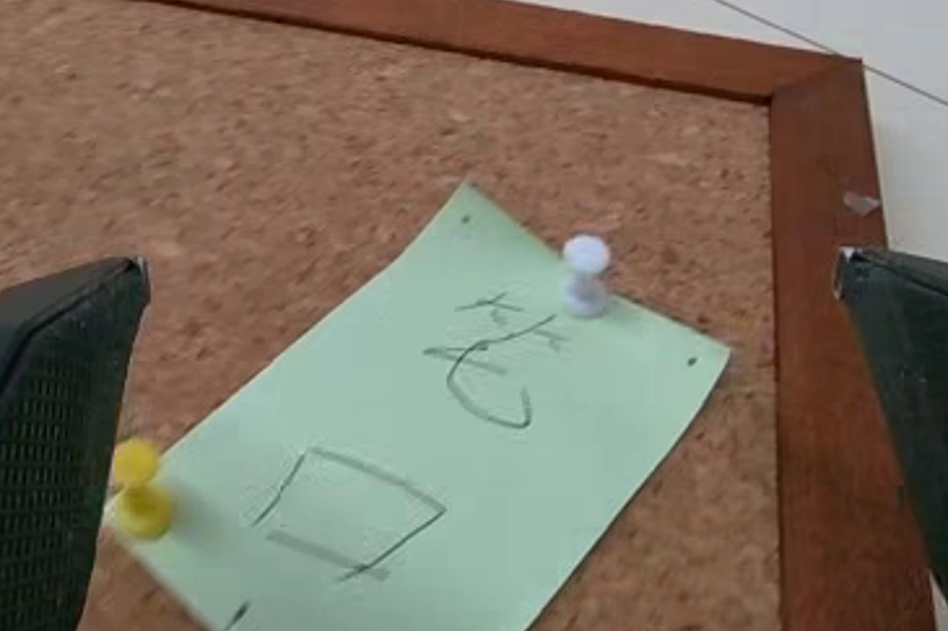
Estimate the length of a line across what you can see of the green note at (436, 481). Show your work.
Real span ≈ 5.0 cm
Edges: (279, 357), (564, 583)
Span in pixels = √((564 − 279)² + (583 − 357)²) = 364 px
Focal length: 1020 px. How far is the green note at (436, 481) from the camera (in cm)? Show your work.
Depth = focal length × real span ÷ span in pixels = 1020 × 5.0 ÷ 364 = 14.0 cm
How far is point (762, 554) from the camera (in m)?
0.129
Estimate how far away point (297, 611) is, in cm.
12.1
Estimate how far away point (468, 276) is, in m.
0.158
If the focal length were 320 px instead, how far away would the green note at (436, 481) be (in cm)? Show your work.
Depth = focal length × real span ÷ span in pixels = 320 × 5.0 ÷ 364 = 4.4 cm
